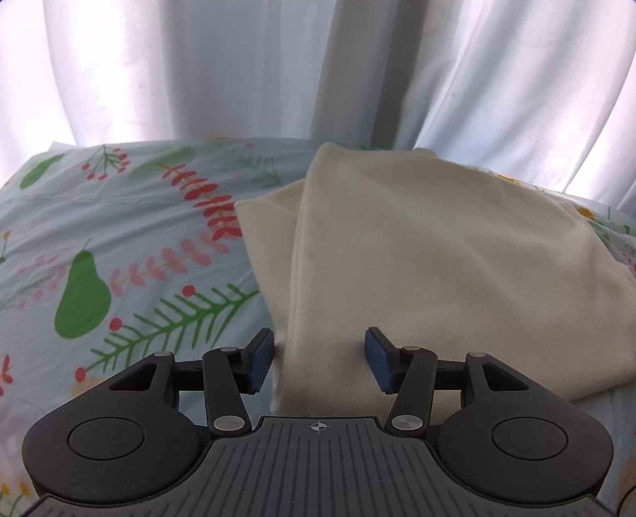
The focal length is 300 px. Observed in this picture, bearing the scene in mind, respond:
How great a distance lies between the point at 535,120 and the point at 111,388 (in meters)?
0.530

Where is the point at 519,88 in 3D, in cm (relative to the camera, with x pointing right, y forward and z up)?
(27.6, 29.8, 23.5)

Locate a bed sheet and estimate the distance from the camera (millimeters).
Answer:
[127,247], 217 millimeters

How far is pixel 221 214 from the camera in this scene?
25.0cm

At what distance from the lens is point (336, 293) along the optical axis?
0.162 m

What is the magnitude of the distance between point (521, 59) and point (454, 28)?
0.106 meters

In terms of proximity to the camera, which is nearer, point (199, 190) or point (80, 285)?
point (80, 285)

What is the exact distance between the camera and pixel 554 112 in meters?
0.314

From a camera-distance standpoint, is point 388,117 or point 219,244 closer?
point 219,244

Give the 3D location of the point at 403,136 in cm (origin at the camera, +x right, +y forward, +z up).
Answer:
(11.4, 37.1, 16.4)

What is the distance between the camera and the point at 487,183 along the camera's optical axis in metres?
0.276

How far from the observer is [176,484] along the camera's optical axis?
0.039m

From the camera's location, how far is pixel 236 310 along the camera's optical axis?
7.63 inches

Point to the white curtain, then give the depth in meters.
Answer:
(236, 65), 0.288 meters

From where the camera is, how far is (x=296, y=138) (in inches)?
13.67

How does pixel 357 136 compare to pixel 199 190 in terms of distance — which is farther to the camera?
pixel 357 136

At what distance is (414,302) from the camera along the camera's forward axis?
0.559 ft

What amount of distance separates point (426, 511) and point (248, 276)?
0.194m

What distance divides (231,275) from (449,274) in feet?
0.492
